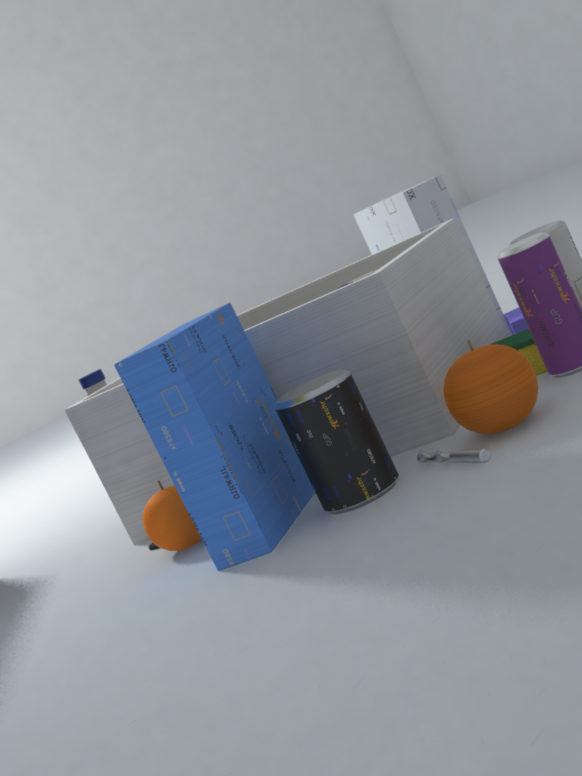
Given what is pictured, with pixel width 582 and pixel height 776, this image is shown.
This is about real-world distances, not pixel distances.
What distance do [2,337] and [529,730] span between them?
11.140ft

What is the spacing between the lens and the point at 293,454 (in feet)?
3.43

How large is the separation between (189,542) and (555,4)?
3317 mm

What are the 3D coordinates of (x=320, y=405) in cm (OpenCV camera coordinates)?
(2.5, 1.4, 91.8)

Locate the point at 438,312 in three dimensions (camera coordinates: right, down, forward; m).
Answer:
(0.150, -0.077, 1.104)

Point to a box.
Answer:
(219, 435)

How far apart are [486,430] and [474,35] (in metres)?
3.60

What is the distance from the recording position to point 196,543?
1083 mm

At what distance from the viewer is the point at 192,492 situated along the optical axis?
3.066 feet

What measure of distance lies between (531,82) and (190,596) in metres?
3.58

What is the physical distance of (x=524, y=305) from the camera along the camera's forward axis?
1.04m

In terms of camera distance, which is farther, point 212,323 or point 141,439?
point 141,439

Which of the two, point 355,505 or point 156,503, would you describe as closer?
point 355,505

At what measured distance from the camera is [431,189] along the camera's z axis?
4.426 feet

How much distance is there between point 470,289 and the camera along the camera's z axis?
48.18 inches

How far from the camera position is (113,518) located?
4.676 ft

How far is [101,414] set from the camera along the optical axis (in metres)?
1.17

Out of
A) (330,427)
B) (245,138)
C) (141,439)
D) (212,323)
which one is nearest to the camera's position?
(330,427)
